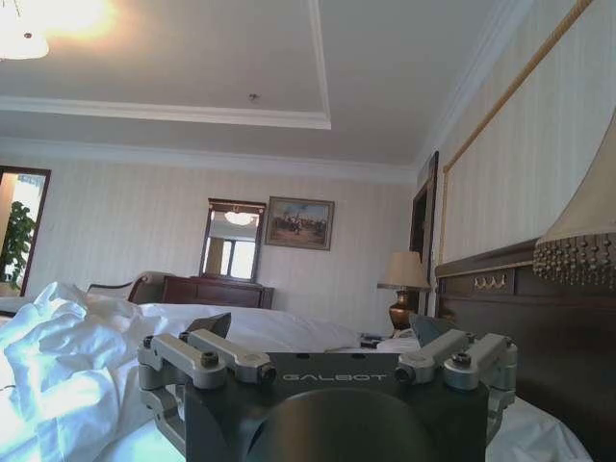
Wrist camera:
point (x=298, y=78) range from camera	299.2 centimetres
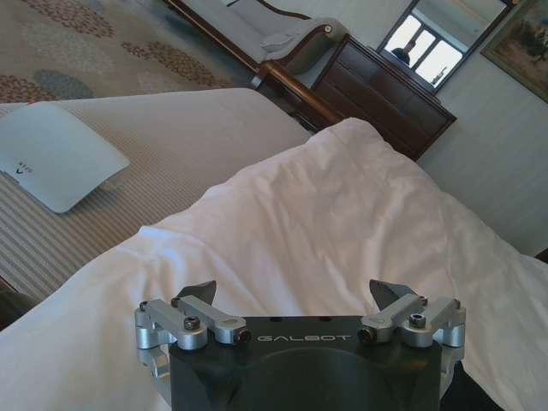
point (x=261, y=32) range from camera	320.1 centimetres
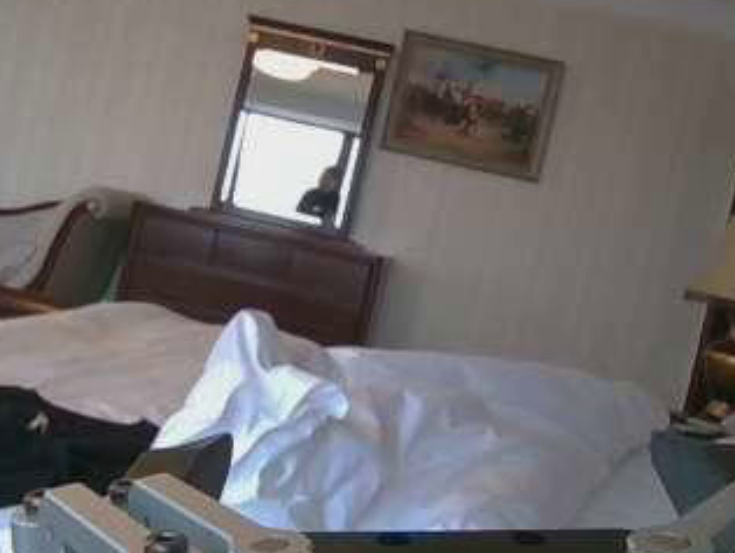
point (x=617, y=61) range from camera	425.4 centimetres
